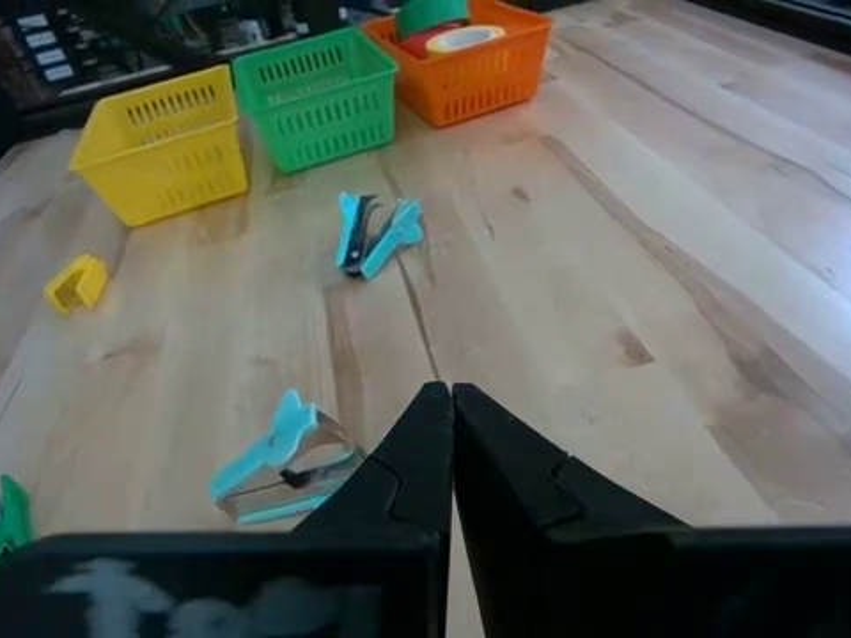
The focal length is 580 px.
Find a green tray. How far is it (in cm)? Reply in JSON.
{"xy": [325, 112], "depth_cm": 40.0}
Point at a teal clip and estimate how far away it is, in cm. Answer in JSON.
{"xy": [364, 254], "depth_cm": 31.1}
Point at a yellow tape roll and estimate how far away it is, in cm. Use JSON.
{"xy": [458, 38], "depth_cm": 43.9}
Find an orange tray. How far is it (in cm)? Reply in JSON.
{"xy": [458, 85], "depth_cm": 41.7}
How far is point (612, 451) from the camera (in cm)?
20.5
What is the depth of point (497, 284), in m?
0.287
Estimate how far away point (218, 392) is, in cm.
26.4
